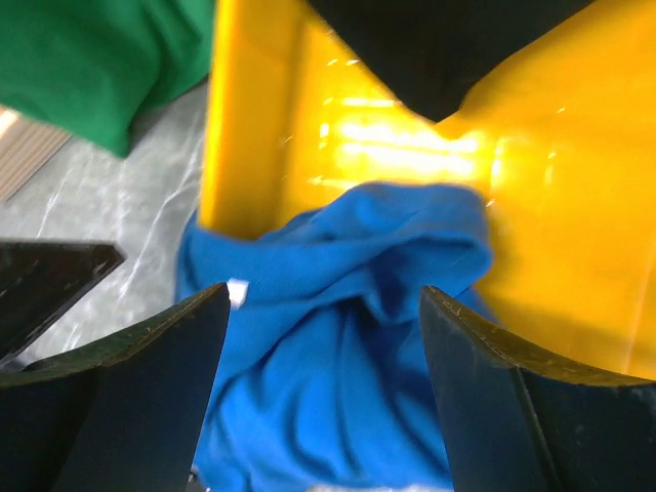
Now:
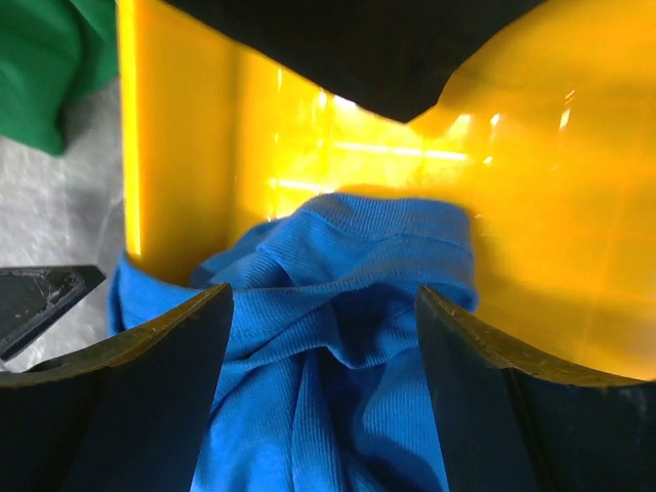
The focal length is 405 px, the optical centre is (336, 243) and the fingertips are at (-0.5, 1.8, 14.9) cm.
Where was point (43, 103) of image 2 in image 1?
[124, 109]
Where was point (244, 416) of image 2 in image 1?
[298, 352]
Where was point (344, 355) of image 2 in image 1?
[382, 306]
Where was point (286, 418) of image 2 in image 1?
[334, 355]
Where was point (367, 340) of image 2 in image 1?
[399, 298]
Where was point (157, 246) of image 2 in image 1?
[224, 219]
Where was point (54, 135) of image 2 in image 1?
[124, 139]
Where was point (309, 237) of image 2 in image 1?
[355, 211]
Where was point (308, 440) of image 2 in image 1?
[353, 369]
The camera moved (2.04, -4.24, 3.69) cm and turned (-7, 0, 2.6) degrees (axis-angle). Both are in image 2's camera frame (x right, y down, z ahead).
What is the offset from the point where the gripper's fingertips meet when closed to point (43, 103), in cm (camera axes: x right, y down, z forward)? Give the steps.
Match in image 1: (124, 109)
Lens distortion: small
Corrected for the turn = (124, 109) rotated by (7, 0, -2.6) degrees = (106, 62)
Disparity in x = 106 - 43 = 63 px
Pixels from centre = 106 - 336 = -230 px
Depth = (focal length * move right - pixels from centre * move ahead) / disparity = (405 * 2.04 - (-230) * 3.69) / 63 = (826.2 - (-848.7)) / 63 = 1674.9 / 63 = 26.6 cm
Right of the camera: about -19.5 cm
Down from the camera: about -9.4 cm
From the fingertips = (right, down, depth) - fingertips = (-19.5, -9.4, 26.6) - (-0.5, 1.8, 14.9) = (-19.0, -11.2, 11.7) cm
Between the fingers? no
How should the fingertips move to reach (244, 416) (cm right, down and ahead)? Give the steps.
Match in image 1: (298, 352)
Lens distortion: small
Corrected for the turn = (298, 352) rotated by (7, 0, -2.6) degrees = (303, 302)
Disparity in y = 302 - 416 = -114 px
Pixels from centre = 302 - 243 = 59 px
Depth = (focal length * move down - pixels from centre * move ahead) / disparity = (405 * (-4.24) - 59 * 3.69) / (-114) = (-1717.2 - 217.71) / (-114) = -1934.91 / (-114) = 17.0 cm
Right of the camera = (x - centre x) * depth / focal length = (244 - 336) * 17.0 / 405 = -3.9 cm
Down from the camera = (y - centre y) * depth / focal length = (416 - 243) * 17.0 / 405 = 7.3 cm
From the fingertips = (right, down, depth) - fingertips = (-3.9, 7.3, 17.0) - (-0.5, 1.8, 14.9) = (-3.4, 5.5, 2.1) cm
Between the fingers? no
